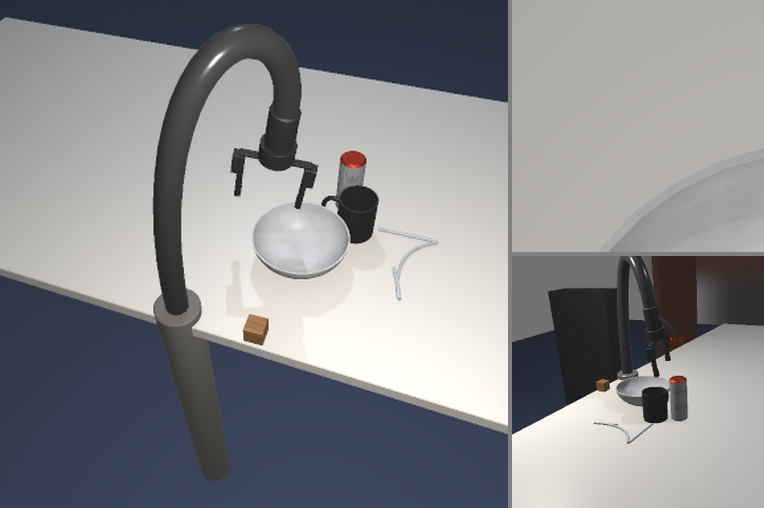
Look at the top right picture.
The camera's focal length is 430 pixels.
Please tell me the depth of the surface at x=565, y=101 as seen from the camera.
a: 20.7 cm
b: 36.6 cm
c: 11.7 cm
Answer: a: 20.7 cm
Please tell me the depth of the surface at x=695, y=50 as seen from the camera.
a: 19.6 cm
b: 38.5 cm
Answer: a: 19.6 cm
Please tell me the depth of the surface at x=523, y=30 as seen from the camera.
a: 39.3 cm
b: 20.6 cm
Answer: b: 20.6 cm
Please tell me the depth of the surface at x=610, y=80 as seen from the camera.
a: 11.5 cm
b: 20.3 cm
c: 6.5 cm
Answer: b: 20.3 cm
